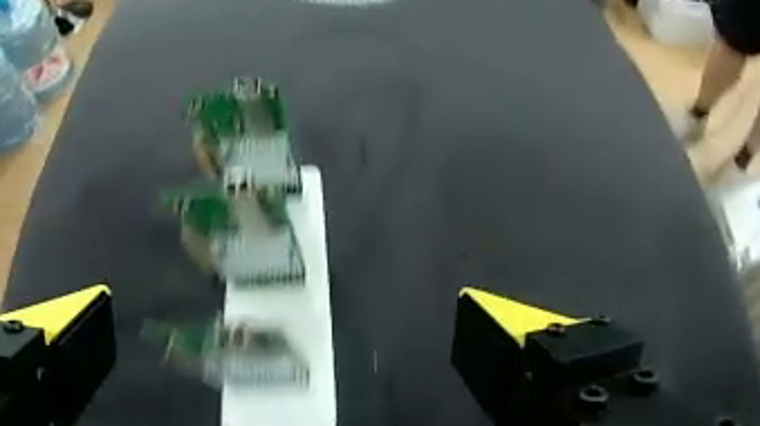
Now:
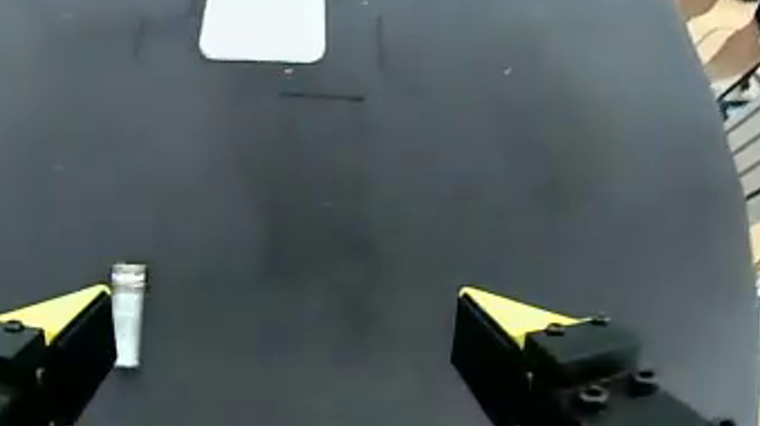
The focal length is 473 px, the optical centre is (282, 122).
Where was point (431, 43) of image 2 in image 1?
[443, 397]
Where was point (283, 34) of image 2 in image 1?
[296, 413]
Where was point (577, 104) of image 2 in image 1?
hidden
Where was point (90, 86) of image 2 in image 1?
out of view
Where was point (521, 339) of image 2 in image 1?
on the gripper
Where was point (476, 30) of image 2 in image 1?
hidden
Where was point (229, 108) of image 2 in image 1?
out of view
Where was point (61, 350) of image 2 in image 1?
on the gripper
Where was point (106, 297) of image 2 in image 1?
on the gripper
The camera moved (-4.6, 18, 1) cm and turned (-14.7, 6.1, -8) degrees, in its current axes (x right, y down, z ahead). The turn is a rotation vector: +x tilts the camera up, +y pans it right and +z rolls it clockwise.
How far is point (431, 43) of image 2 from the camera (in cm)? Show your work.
Match in image 1: (443, 397)
Lens distortion: too large to triangulate
Estimated depth ≈ 31.3 cm
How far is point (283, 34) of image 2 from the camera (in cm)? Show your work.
Match in image 1: (296, 413)
Lens distortion: too large to triangulate
Estimated depth ≈ 31.3 cm
